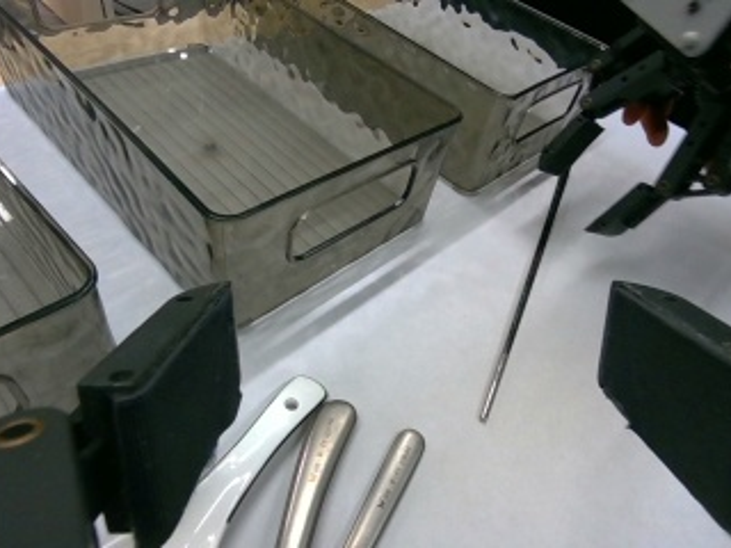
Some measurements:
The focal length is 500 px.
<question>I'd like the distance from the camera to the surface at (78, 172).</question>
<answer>approx. 29.3 centimeters</answer>
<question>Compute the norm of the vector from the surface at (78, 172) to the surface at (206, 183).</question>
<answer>approx. 7.2 centimeters</answer>
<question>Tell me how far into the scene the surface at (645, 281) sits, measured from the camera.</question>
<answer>approx. 31.6 centimeters</answer>
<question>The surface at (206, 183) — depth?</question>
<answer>approx. 30.4 centimeters</answer>
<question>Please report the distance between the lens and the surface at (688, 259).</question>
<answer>approx. 34.0 centimeters</answer>
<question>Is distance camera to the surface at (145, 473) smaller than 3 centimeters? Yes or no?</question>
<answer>no</answer>
